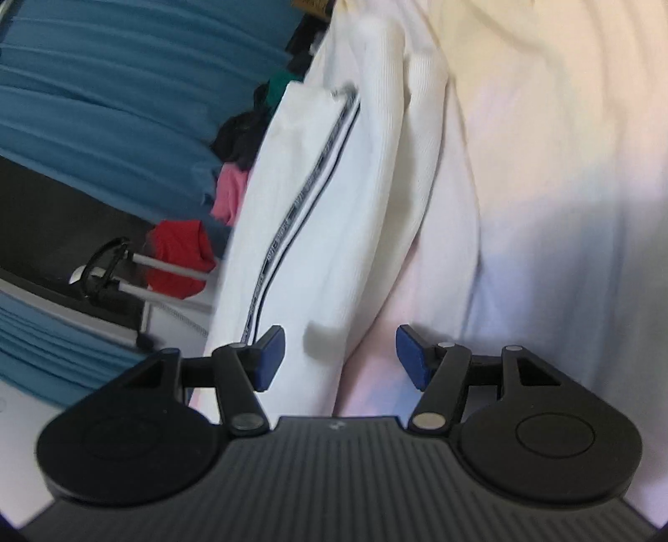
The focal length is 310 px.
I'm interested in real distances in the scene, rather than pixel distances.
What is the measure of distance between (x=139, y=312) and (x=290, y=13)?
75.87 inches

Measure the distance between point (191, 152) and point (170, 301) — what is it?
75.6cm

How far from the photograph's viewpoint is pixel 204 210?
1428 mm

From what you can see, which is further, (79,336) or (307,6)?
(79,336)

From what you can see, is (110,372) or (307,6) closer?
(307,6)

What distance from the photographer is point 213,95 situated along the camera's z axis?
1.277 meters

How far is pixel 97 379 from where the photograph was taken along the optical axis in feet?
4.729

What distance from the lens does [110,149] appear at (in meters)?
1.157

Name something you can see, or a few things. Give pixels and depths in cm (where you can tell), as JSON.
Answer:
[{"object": "dark striped side band", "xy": [301, 200]}, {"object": "red garment", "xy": [180, 259], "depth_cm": 114.7}, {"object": "pale sheet", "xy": [542, 187]}]

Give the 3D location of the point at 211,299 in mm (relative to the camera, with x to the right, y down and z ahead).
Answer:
(-531, 128, 1195)

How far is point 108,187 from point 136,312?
0.779 m

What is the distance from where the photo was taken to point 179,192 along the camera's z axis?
135.9 cm

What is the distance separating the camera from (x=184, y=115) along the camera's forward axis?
1261mm

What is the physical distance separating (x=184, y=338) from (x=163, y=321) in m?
0.166

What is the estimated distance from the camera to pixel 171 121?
4.094 feet

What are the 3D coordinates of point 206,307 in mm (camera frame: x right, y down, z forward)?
(-516, 153, 1107)

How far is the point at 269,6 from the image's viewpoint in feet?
3.888
